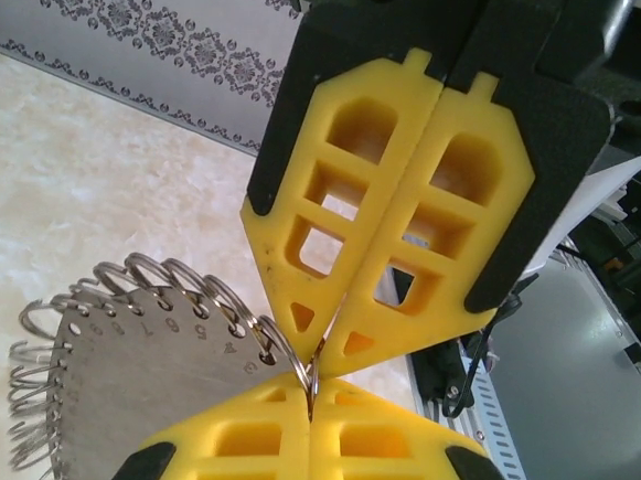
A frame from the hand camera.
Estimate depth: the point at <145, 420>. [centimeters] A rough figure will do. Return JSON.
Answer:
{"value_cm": 12}
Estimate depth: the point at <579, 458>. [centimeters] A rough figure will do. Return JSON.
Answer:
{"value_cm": 52}
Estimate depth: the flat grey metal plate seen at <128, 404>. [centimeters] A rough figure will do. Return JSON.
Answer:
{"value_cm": 12}
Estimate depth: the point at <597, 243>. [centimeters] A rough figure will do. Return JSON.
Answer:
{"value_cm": 373}
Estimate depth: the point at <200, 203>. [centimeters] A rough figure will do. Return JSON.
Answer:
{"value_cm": 50}
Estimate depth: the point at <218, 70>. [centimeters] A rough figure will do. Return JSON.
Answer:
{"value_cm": 63}
